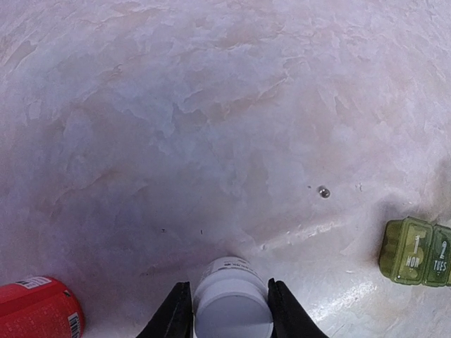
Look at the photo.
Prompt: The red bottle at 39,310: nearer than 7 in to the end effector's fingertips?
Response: Yes

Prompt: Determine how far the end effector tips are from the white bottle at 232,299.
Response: The gap between the jaw tips and the white bottle at 232,299 is about 0.018 m.

